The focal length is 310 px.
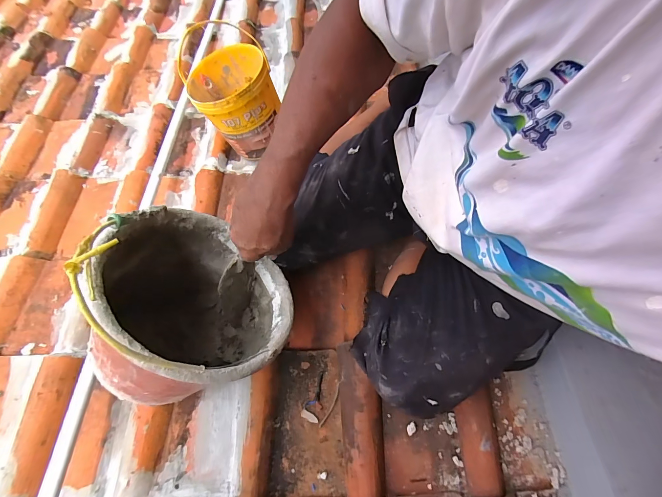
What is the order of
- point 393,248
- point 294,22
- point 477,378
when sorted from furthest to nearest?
point 294,22 → point 393,248 → point 477,378

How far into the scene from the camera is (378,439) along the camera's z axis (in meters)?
0.489

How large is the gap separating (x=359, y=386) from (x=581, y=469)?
0.343 meters

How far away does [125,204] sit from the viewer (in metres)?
0.710

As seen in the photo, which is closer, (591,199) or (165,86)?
(591,199)

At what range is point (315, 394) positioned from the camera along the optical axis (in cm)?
53.5

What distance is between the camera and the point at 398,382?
419mm

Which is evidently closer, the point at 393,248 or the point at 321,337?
the point at 321,337

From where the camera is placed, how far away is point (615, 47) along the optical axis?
0.128 metres

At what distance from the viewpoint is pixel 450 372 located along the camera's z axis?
411 mm

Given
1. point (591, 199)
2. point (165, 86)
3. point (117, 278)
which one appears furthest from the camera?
point (165, 86)

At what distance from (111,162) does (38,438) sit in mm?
638

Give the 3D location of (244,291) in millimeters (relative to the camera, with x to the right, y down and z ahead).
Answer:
(-150, 75, 527)

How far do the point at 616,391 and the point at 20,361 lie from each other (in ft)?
3.319

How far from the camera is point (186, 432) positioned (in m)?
0.516

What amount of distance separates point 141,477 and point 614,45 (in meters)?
0.688

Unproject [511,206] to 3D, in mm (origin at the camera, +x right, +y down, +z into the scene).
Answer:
(130, -30, 221)

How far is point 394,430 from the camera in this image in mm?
506

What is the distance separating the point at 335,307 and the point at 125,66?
100.8cm

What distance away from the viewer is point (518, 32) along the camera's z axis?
0.154m

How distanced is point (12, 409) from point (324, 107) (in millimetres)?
735

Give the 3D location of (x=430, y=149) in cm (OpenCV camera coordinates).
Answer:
(10.9, -10.9, 33.5)

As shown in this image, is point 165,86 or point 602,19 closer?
point 602,19
